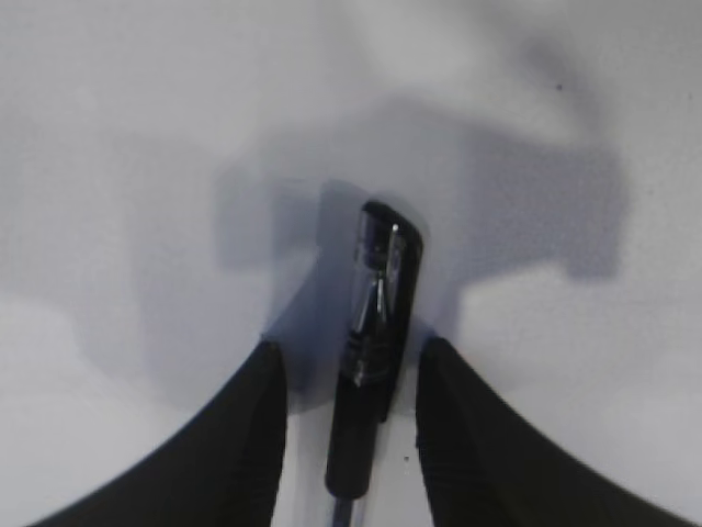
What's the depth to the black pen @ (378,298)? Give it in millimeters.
106 millimeters
